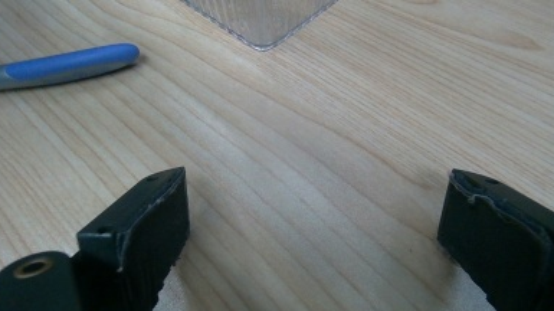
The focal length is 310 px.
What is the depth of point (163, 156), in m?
0.114
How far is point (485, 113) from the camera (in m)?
0.123
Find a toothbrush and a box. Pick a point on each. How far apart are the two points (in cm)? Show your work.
Toothbrush: at (65, 65), depth ~ 12.4 cm
Box: at (262, 22), depth ~ 12.5 cm
Difference in the image plane ~ 8.1 cm
Depth difference = 12.5 - 12.4 = 0.1 cm
Total distance = sqrt(difference in the image plane**2 + depth difference**2) = sqrt(8.1**2 + 0.1**2) = 8.1 cm
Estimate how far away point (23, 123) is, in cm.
12.1
